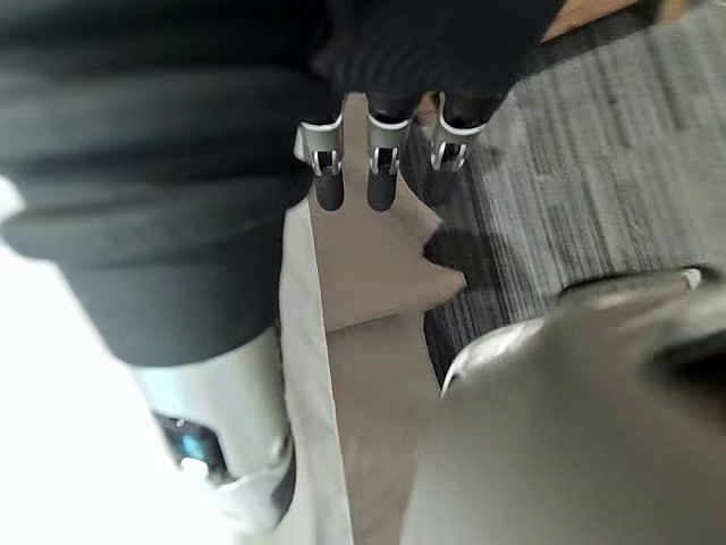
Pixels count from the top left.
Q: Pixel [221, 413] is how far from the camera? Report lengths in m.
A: Its depth is about 0.076 meters.
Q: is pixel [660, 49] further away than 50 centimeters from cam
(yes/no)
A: yes
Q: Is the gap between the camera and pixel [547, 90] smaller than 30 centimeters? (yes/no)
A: no
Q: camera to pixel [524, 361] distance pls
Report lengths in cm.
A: It's 14.9 centimeters away.
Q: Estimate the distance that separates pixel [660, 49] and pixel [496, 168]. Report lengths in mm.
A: Around 350 millimeters.
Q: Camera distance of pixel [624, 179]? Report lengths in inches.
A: The camera is 26.2 inches from pixel [624, 179].
